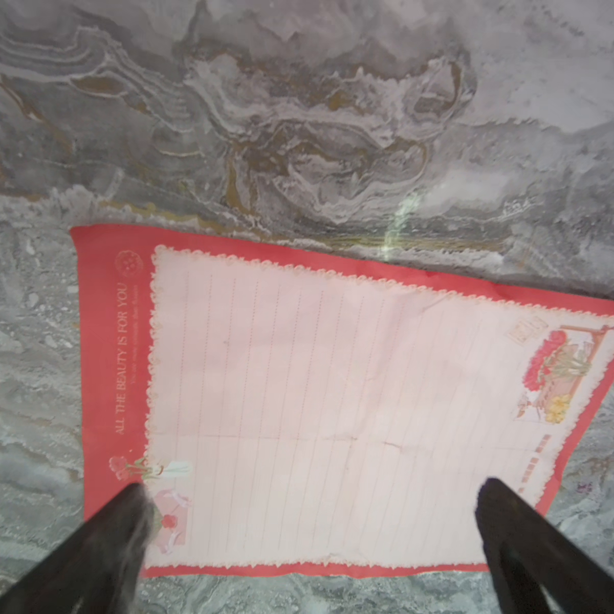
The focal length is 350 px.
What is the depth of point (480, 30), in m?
0.123
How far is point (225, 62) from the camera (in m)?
0.117
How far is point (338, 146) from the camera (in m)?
0.129
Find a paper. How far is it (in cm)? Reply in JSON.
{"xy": [313, 395], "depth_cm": 16.2}
